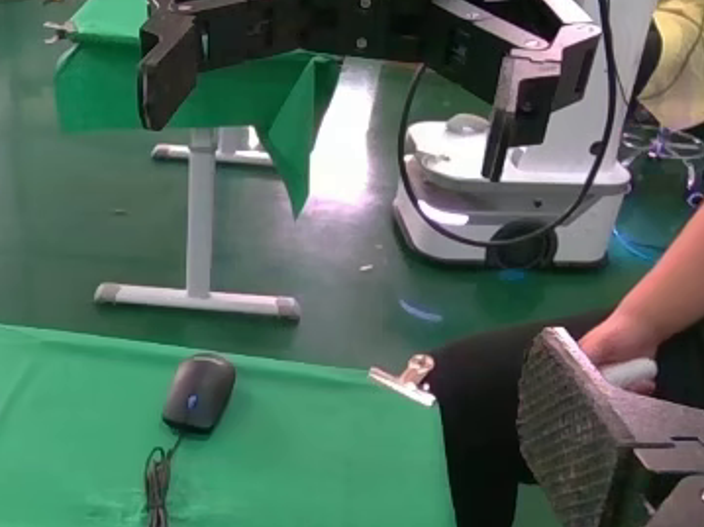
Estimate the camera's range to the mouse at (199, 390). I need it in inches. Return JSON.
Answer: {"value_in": 31.1}
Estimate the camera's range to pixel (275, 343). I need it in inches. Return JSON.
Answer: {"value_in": 77.0}
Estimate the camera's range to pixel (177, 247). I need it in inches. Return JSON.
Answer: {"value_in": 90.3}
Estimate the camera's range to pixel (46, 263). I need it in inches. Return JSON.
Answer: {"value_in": 84.4}
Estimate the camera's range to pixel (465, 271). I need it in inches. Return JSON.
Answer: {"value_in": 92.9}
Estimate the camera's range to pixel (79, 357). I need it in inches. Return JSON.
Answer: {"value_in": 32.9}
